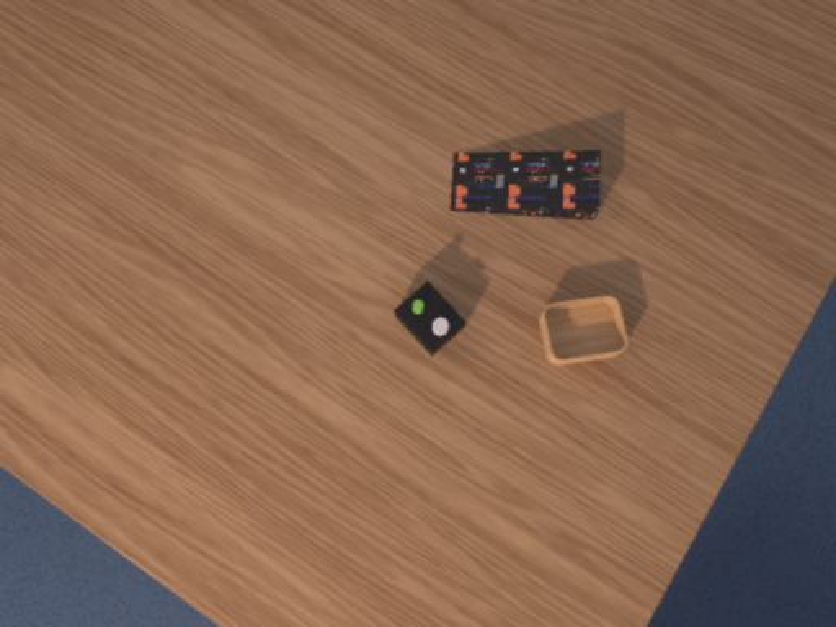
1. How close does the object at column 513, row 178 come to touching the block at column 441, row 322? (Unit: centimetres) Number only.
10.9
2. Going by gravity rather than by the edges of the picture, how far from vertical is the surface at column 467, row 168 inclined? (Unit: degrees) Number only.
80
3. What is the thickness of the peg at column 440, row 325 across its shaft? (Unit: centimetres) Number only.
1.9
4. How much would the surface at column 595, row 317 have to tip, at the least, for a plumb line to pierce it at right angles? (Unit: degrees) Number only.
0
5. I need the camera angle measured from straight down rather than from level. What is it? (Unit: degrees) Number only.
14
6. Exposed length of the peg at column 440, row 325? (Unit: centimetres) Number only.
1.3
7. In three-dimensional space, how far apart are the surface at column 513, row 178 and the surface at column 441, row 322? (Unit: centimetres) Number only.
22.6
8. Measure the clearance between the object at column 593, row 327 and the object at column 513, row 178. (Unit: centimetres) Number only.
11.1
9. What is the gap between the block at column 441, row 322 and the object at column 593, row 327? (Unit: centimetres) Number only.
9.5
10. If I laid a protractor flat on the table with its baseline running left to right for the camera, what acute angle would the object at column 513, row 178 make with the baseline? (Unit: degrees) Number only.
4
